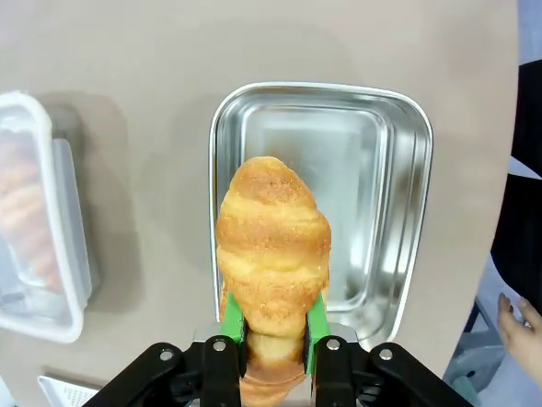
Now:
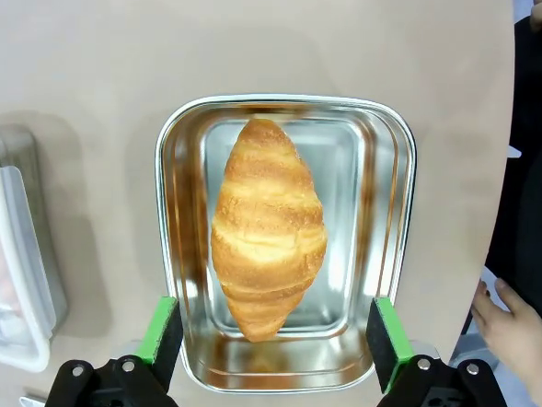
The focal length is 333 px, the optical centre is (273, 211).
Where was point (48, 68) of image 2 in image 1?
[95, 54]
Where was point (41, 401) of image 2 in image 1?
[61, 379]
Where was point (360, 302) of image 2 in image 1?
[378, 281]
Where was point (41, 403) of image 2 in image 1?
[62, 382]
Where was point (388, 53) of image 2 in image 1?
[409, 56]
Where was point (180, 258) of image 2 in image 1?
hidden
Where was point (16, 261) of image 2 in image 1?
[61, 230]
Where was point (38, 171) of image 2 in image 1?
[80, 150]
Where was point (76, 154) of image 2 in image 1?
[121, 134]
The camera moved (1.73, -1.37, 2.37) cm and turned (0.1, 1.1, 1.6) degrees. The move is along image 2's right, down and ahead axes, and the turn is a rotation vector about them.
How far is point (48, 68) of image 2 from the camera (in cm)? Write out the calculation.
Same point in image 1: (95, 54)
Lens distortion: too large to triangulate
Depth ≈ 18.1 cm
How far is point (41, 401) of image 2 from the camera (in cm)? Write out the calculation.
Same point in image 1: (61, 379)
Lens distortion: too large to triangulate
Depth ≈ 28.4 cm
